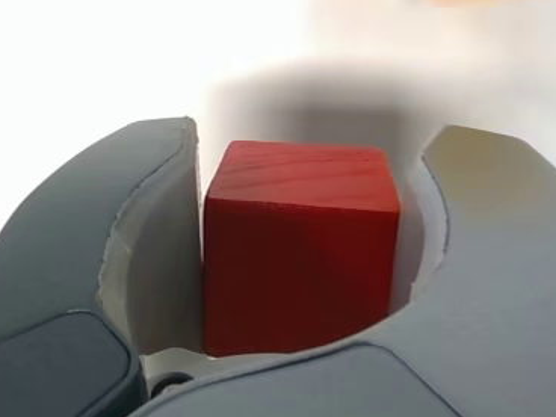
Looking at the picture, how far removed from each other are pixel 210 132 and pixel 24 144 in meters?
0.082

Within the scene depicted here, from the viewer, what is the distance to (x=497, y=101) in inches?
8.70

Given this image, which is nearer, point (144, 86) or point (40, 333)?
point (40, 333)

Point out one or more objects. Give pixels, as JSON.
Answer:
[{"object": "red cube", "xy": [299, 250]}]

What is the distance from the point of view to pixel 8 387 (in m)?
0.064

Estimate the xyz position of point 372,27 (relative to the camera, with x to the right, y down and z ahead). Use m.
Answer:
(0.033, -0.064, 0.212)

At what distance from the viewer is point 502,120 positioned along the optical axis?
224mm

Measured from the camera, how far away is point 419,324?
0.068 m

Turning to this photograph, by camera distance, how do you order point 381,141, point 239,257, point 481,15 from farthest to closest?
point 381,141
point 481,15
point 239,257

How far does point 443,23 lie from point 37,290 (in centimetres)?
17.7

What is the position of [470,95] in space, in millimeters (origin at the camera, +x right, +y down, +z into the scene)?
(68, -41, 221)

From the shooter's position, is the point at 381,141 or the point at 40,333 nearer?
the point at 40,333

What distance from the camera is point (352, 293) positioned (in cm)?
11.6

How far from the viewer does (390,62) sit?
0.217 meters

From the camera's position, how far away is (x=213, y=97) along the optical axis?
0.743 ft

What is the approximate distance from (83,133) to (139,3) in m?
0.060

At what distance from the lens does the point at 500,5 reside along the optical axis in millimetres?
206

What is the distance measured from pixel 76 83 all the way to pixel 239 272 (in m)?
0.148
